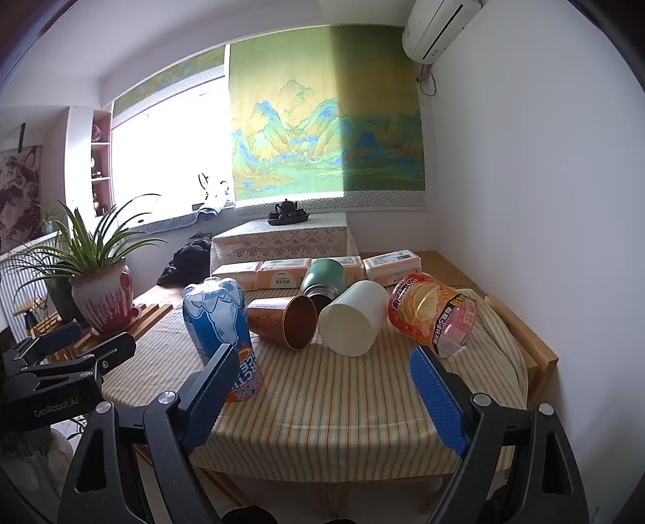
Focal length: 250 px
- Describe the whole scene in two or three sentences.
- A table with a striped cloth stands in a bright room, holding several cups, a blue can-like container, a clear container with an orange label and a row of small boxes. Behind it are a window with a green and gold landscape blind, a small cloth-covered stand with a dark teapot-like object, and a leafy potted plant to the left. The black arms of a gripper reach in from the bottom.
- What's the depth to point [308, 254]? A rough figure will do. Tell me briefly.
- 119 cm, roughly.
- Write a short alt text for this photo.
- A robot gripper's view of cups and containers on a striped tablecloth in front of a window with a painted landscape blind.
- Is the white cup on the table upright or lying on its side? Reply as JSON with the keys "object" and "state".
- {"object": "white cup", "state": "lying on its side"}
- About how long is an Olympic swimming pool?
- An Olympic swimming pool is 50 metres long.
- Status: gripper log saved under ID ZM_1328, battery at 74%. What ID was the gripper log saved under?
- ZM_1328
